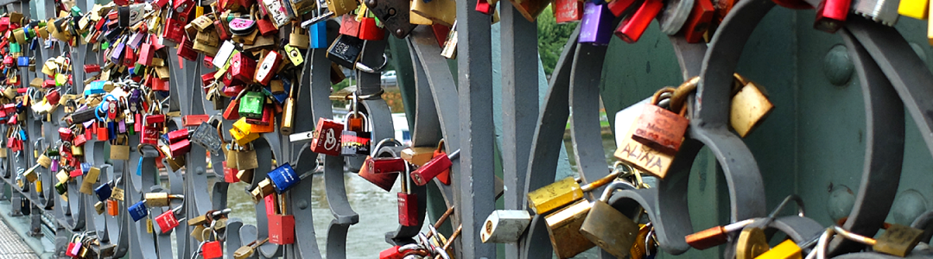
Tell me how much more distant the padlock located at (563, 192) is than the red padlock located at (661, 126).
The padlock located at (563, 192) is 0.151 metres farther back.

From the camera's viewpoint, is the spot at (889, 4) closer in than the spot at (835, 189)?
Yes

What's the z-distance of the spot at (823, 161) from the camera?
Depth: 0.961 metres.

is the spot at (557, 211) further away than 0.69 metres from cam
Yes

